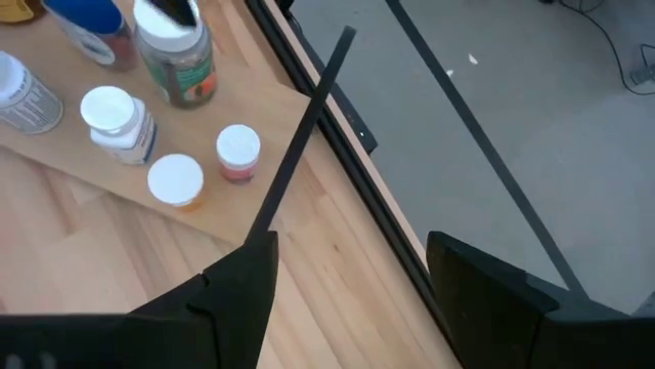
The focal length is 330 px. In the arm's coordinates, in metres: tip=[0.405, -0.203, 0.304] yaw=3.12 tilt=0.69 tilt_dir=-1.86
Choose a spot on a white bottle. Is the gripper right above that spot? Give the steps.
White bottle: at (117, 117)
Spot straight below the gripper: (278, 276)
Offset right in the picture ≈ -0.150 m
Offset up in the picture ≈ 0.120 m
Picture right, in the arm's axes = (cos(yaw), sin(yaw)) = (cos(3.12), sin(3.12)) = (-1.000, 0.022)
Picture up, in the arm's axes = (-sin(yaw), cos(yaw)) = (-0.022, -1.000)
Move = offset right * picture right + offset up * picture up = -0.150 * (-1.000, 0.022) + 0.120 * (-0.022, -1.000) = (0.147, -0.123) m
Target = tip + move = (0.405, -0.203) + (0.147, -0.123) = (0.552, -0.326) m
Length of the move = sqrt(0.147^2 + (-0.123)^2) = 0.192 m
Lined up (within 0.02 m)? 0.192 >= 0.02, so no
